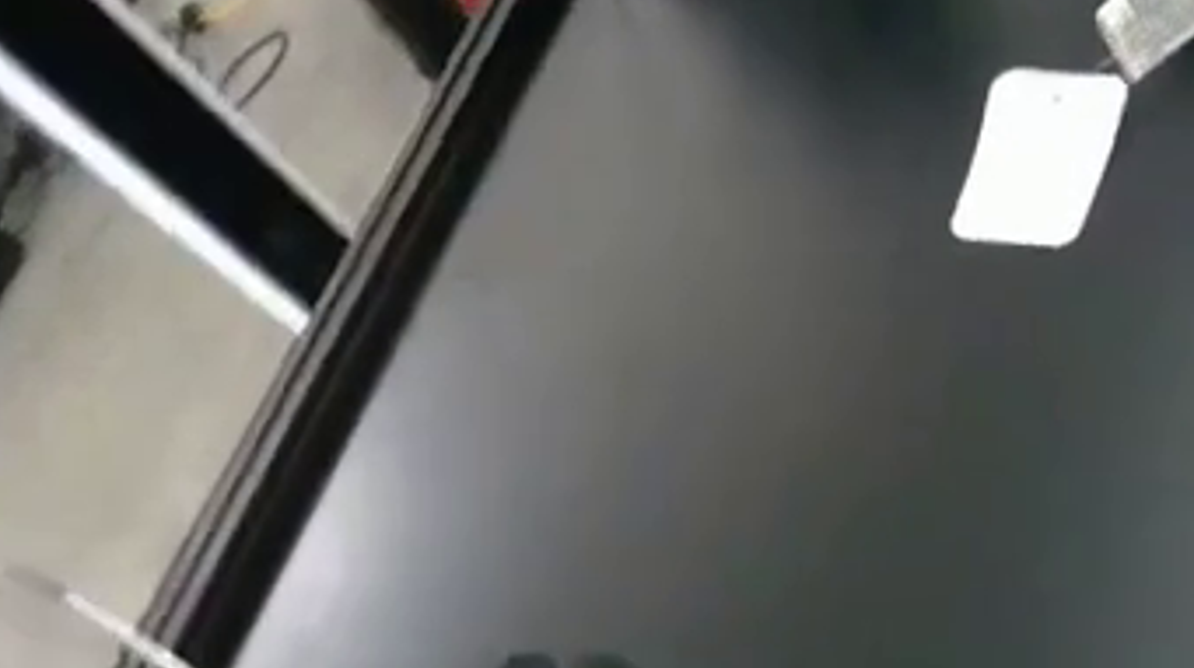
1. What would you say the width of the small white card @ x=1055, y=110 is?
Somewhere near 3.6 centimeters.
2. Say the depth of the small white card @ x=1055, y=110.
About 33.1 centimeters from the camera.
